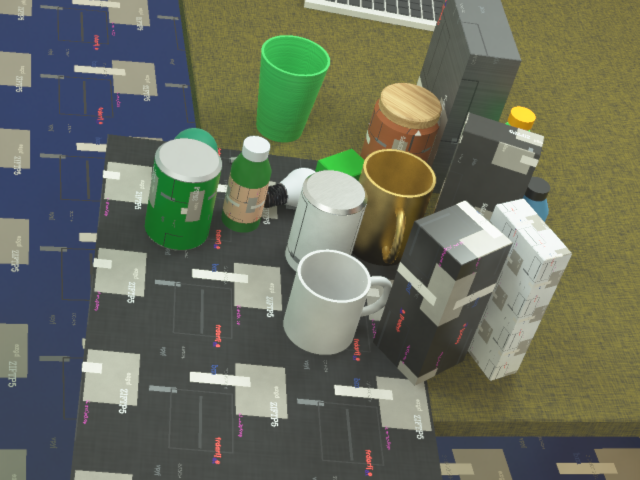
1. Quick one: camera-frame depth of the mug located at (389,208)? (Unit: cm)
From the viewpoint of this photo, the mug located at (389,208) is 141 centimeters away.
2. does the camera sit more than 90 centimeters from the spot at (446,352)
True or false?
True
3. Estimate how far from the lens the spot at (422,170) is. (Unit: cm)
The spot at (422,170) is at a depth of 145 centimeters.
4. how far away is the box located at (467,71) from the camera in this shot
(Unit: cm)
The distance between the lens and the box located at (467,71) is 146 centimeters.
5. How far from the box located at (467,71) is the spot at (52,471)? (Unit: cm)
The distance separating the spot at (52,471) and the box located at (467,71) is roughly 117 centimeters.
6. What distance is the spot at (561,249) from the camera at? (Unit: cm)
The camera sees the spot at (561,249) at a depth of 126 centimeters.
